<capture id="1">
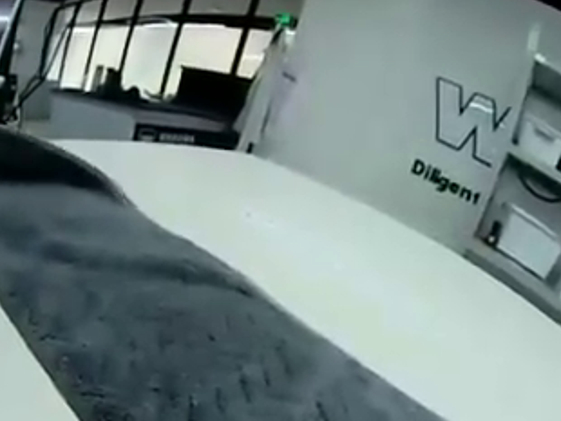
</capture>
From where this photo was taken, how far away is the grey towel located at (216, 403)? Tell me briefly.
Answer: Around 17 cm.
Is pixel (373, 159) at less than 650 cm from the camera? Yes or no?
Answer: Yes.
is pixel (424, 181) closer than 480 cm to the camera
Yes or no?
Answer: Yes.
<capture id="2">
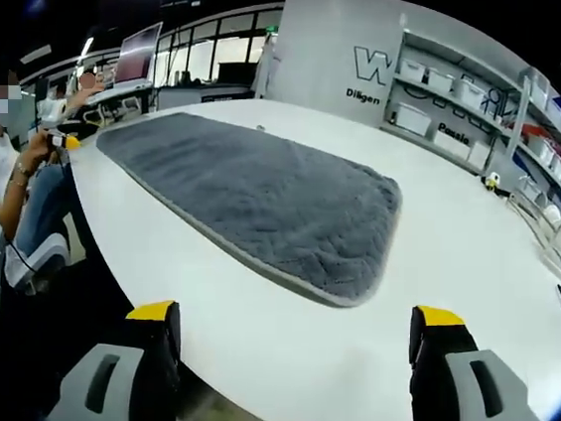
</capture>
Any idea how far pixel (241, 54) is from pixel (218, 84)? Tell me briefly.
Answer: About 175 cm.
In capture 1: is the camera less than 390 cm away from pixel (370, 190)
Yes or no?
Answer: Yes.
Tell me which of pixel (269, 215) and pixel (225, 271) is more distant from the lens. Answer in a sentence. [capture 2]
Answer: I think pixel (269, 215).
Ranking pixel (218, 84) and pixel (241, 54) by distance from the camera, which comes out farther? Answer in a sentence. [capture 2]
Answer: It would be pixel (241, 54).
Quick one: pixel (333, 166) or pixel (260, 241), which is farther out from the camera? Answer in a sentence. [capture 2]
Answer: That's pixel (333, 166).
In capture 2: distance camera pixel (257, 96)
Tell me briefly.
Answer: 255 cm, roughly.
